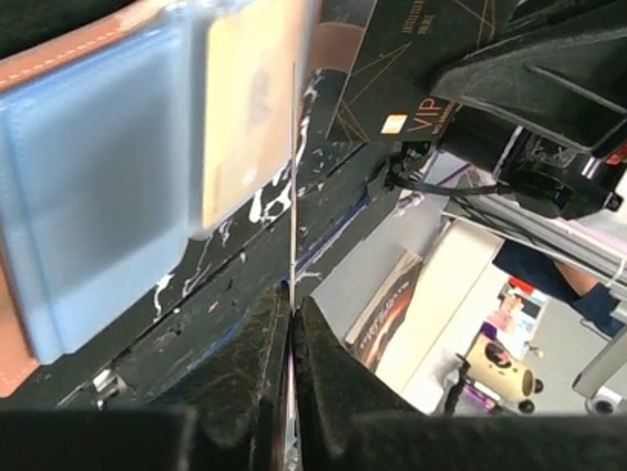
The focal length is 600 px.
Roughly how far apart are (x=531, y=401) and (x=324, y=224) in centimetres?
254.9

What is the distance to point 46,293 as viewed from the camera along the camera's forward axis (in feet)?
0.54

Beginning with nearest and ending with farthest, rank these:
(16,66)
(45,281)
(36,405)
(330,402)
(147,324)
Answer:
(330,402) → (16,66) → (45,281) → (36,405) → (147,324)

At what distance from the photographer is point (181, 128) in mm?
179

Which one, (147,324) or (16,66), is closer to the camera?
(16,66)

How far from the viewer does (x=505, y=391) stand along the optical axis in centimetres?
270.8

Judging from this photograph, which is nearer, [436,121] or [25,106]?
[25,106]

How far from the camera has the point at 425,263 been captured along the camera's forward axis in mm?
928

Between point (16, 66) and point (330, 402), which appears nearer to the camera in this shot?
point (330, 402)

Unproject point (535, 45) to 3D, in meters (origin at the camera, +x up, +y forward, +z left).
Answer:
(0.069, 0.219, -0.081)

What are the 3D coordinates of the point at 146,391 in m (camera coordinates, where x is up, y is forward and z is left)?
(-0.075, 0.290, 0.081)

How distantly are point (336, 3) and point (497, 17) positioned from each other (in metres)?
0.07

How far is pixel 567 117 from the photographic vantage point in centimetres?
25.4

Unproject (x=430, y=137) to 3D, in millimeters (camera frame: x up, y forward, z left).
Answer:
(43, 264, -51)

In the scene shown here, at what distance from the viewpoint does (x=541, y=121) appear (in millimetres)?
251

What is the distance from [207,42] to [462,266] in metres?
0.79

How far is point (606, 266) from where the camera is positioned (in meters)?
0.81

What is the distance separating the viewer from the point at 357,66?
218 mm

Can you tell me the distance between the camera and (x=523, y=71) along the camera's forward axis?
0.756 ft

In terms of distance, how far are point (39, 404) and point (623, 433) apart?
21.5 cm

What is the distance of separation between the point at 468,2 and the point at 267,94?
7.6cm

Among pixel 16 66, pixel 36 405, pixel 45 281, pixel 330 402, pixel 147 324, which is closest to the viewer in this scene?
pixel 330 402

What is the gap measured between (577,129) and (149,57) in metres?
0.18
